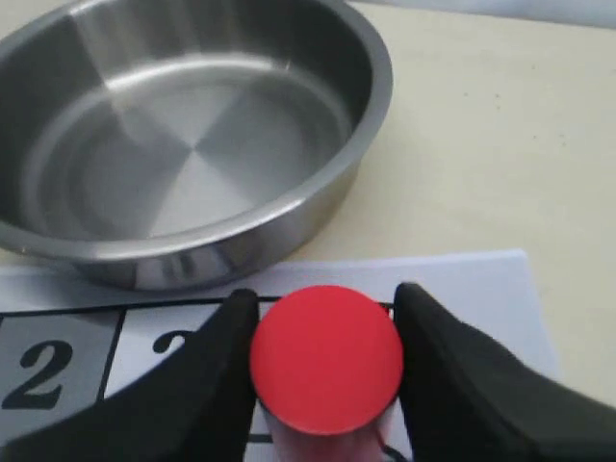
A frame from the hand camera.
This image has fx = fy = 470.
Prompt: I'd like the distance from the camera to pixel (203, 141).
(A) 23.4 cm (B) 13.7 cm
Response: (A) 23.4 cm

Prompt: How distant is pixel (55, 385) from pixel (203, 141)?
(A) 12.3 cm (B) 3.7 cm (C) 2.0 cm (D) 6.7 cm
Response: (A) 12.3 cm

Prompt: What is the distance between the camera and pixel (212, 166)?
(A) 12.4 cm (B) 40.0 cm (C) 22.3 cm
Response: (C) 22.3 cm

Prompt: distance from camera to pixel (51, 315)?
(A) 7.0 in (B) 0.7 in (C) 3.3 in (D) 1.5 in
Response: (A) 7.0 in

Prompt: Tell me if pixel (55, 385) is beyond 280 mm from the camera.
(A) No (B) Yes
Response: (A) No

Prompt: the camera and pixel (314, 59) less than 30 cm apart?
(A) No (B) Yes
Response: (B) Yes

